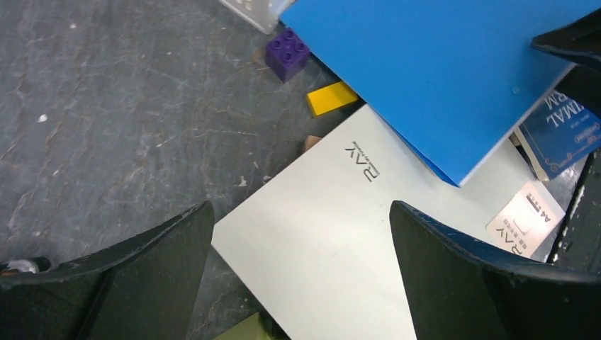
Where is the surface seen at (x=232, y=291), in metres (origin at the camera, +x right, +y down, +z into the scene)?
(-0.073, 0.121, 0.306)

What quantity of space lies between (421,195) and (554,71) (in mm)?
167

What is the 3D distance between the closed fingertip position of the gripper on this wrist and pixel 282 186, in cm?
13.1

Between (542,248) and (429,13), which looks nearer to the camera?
(429,13)

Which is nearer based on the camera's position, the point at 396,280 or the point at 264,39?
the point at 396,280

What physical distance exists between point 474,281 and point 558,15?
35.7 centimetres

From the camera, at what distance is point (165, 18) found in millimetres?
320

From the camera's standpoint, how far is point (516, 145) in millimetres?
337

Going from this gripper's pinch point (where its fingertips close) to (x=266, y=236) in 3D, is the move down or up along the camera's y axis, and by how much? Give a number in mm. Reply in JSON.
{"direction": "down", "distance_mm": 39}

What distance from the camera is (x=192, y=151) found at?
0.312 meters

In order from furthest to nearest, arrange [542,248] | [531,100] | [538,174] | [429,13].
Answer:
1. [542,248]
2. [538,174]
3. [429,13]
4. [531,100]

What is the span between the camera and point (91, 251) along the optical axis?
292mm

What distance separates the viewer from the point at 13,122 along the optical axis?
0.293 metres

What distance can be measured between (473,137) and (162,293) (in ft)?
0.916

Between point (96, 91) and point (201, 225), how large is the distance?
0.262m

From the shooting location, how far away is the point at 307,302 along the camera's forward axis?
0.272m

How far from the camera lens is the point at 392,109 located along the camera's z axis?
0.296m

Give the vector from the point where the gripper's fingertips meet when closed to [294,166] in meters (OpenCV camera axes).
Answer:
(-0.008, -0.022, 0.133)

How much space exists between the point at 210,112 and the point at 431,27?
0.776 ft

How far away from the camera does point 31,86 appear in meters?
0.298

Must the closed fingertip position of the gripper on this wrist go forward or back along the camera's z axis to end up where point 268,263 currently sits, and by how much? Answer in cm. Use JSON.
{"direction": "forward", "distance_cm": 11.9}

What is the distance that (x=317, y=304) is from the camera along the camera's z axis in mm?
273

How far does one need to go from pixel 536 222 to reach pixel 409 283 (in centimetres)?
29.7

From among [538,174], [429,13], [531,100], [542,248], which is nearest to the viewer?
[531,100]

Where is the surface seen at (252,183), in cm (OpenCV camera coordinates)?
(-5.4, 1.2, 31.7)

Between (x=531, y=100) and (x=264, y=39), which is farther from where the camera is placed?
(x=264, y=39)

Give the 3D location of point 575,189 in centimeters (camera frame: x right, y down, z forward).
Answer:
(32.6, 2.2, 36.6)
